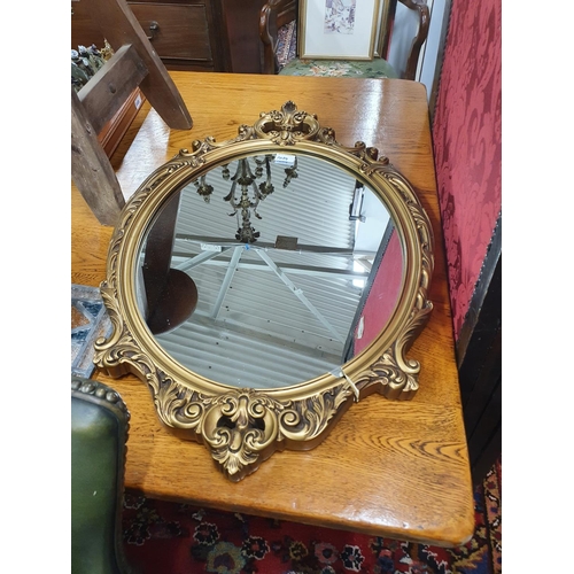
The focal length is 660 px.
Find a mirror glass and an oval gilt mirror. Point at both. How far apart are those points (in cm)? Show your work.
Mirror glass: at (270, 271), depth ≈ 125.6 cm
Oval gilt mirror: at (266, 288), depth ≈ 122.9 cm
Gap in the image plane ≈ 3.3 cm
Depth gap = 125.6 - 122.9 = 2.7 cm
Distance = √(gap in the image plane² + depth gap²) = √(3.3² + 2.7²) = 4.3 cm
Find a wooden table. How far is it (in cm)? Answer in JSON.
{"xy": [378, 431], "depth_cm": 104.2}
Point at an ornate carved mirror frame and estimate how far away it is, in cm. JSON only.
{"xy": [301, 402], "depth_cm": 102.8}
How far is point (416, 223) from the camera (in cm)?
122.4
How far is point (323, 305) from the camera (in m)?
1.206
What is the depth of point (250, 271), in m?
1.252
